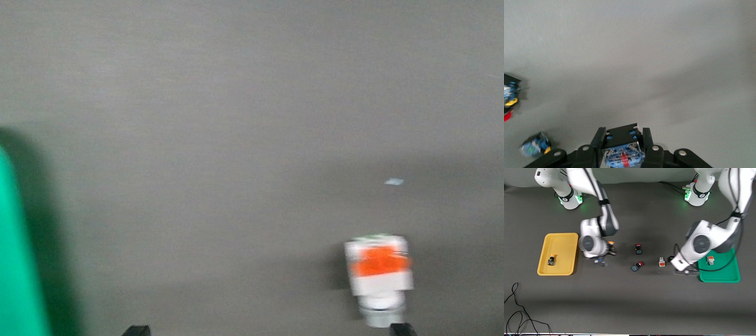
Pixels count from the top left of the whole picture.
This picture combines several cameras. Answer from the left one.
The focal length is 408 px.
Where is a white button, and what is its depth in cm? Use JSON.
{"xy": [379, 277], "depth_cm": 28.7}
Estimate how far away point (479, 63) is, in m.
0.282
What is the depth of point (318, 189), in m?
0.302
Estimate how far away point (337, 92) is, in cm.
28.7
